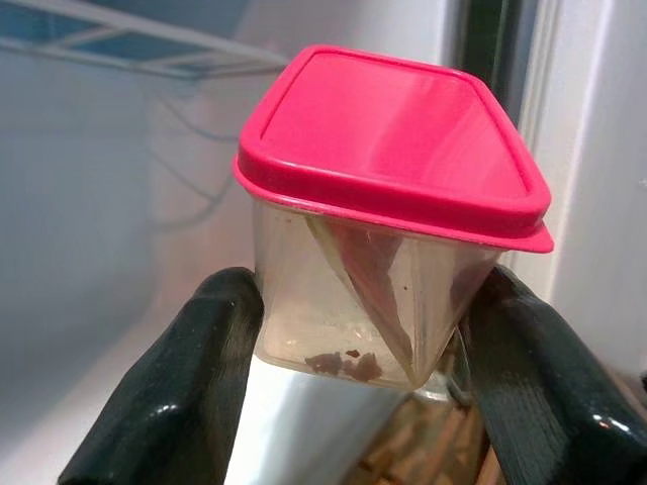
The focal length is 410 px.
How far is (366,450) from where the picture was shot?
24.9 cm

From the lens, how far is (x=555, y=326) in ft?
0.235

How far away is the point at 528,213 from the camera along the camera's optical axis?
6.9 centimetres

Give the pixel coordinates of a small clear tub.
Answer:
[354, 314]

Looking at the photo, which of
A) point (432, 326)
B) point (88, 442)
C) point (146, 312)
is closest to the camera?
point (88, 442)

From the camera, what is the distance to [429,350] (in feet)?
0.325

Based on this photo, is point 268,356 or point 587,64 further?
point 587,64

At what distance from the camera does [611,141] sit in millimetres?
204

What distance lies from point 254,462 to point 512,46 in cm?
25.0

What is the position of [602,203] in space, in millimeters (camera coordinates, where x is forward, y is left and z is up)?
(211, -142, 20)

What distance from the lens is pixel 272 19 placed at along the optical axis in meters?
0.281

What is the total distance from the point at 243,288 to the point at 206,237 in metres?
0.278

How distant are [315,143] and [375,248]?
2.3 cm

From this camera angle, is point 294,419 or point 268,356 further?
point 294,419

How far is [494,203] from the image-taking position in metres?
0.068

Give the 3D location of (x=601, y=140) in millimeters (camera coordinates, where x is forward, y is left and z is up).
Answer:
(207, -139, 51)

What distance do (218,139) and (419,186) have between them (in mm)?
294

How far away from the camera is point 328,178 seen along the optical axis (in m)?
0.070
